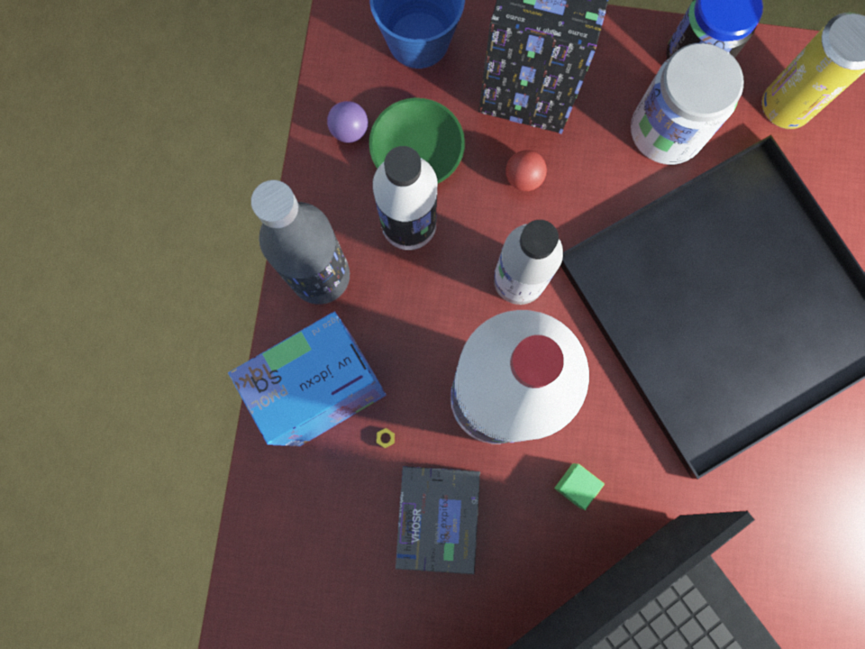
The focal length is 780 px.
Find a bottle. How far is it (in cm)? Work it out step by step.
Location: (528, 261)
Endpoints: (502, 248), (553, 274)
Apparent span = √((553 - 502)² + (274 - 248)²) = 57 px
Actual span ≈ 4.8 cm
Depth = focal length × actual span / apparent span = 780 × 4.8 / 57 = 65.7 cm
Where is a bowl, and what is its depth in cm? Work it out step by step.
Location: (420, 133)
Endpoints: (373, 126), (463, 149)
Apparent span = √((463 - 373)² + (149 - 126)²) = 93 px
Actual span ≈ 9.3 cm
Depth = focal length × actual span / apparent span = 780 × 9.3 / 93 = 78.0 cm
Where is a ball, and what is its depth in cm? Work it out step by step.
Location: (347, 122)
Endpoints: (333, 107), (361, 135)
Apparent span = √((361 - 333)² + (135 - 107)²) = 40 px
Actual span ≈ 3.8 cm
Depth = focal length × actual span / apparent span = 780 × 3.8 / 40 = 74.1 cm
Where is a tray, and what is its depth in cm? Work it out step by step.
Location: (727, 305)
Endpoints: (666, 193), (801, 416)
Apparent span = √((801 - 666)² + (416 - 193)²) = 261 px
Actual span ≈ 25.2 cm
Depth = focal length × actual span / apparent span = 780 × 25.2 / 261 = 75.3 cm
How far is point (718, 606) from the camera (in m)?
0.71
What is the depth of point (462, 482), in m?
0.72
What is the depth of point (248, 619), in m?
0.72
